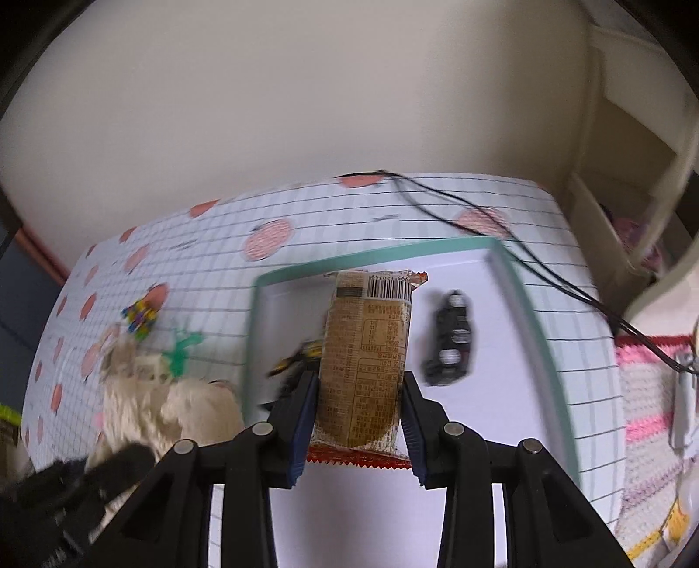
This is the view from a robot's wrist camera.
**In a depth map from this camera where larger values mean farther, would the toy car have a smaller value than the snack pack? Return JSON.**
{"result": "no"}

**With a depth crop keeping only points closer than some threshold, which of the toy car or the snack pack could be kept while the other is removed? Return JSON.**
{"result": "the snack pack"}

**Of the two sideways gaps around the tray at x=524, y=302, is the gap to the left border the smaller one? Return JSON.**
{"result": "no"}

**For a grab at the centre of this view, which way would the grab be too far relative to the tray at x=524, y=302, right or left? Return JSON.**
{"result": "left"}

